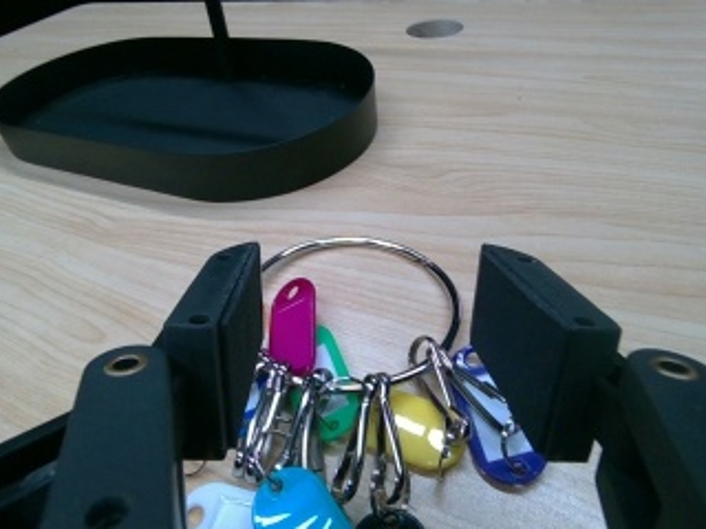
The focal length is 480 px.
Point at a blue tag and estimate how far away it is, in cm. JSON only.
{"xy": [294, 501], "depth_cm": 12.6}
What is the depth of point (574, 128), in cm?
27.3
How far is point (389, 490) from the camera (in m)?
0.14
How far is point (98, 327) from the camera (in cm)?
20.3
